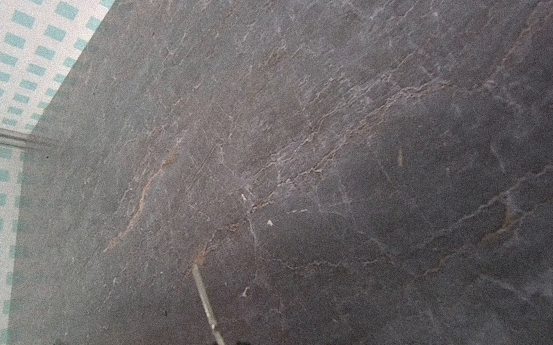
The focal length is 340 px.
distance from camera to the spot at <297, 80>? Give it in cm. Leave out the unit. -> 22.2
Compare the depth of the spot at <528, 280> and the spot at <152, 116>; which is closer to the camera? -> spot at <528, 280>
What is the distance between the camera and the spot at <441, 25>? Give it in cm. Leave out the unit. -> 17.1
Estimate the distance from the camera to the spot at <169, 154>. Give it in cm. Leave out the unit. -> 31.1
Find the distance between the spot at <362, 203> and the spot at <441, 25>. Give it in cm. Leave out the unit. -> 8.6
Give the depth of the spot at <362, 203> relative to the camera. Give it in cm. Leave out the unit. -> 18.2
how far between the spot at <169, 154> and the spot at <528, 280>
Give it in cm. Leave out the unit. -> 26.5
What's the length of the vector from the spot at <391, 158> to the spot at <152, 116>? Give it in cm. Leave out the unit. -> 25.6
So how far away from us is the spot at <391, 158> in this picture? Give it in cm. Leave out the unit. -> 17.6
